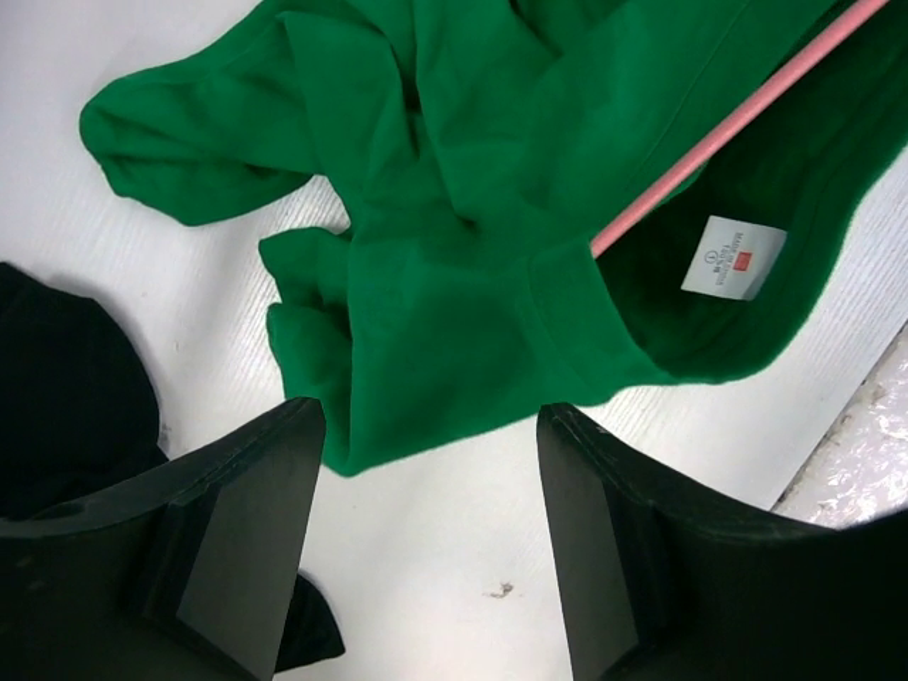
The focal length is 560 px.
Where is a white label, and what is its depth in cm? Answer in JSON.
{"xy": [735, 254], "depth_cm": 21.2}
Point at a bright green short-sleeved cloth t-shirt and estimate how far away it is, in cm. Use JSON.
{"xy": [480, 131], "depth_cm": 30.2}
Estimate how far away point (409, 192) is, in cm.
32.1
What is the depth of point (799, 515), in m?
0.399
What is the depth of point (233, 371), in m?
0.378
